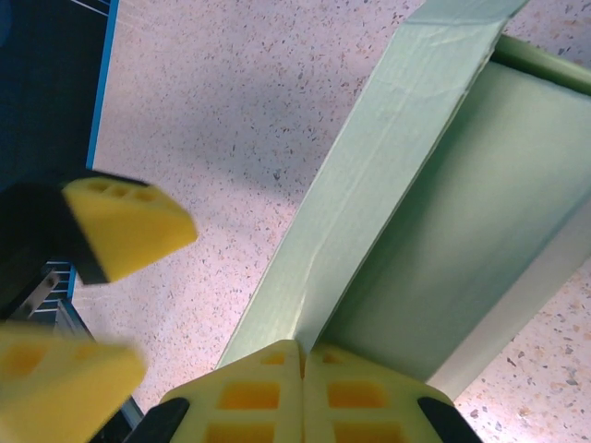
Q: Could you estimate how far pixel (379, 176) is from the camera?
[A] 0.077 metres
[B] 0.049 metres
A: [A] 0.077 metres
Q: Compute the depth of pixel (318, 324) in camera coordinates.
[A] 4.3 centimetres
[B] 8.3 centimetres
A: [B] 8.3 centimetres
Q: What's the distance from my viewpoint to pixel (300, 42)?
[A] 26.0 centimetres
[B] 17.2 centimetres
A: [A] 26.0 centimetres
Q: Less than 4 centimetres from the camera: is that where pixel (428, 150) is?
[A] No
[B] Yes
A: [A] No
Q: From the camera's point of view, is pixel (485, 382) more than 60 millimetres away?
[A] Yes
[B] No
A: [A] Yes
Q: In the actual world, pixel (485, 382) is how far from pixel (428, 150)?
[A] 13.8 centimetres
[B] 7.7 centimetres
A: [A] 13.8 centimetres
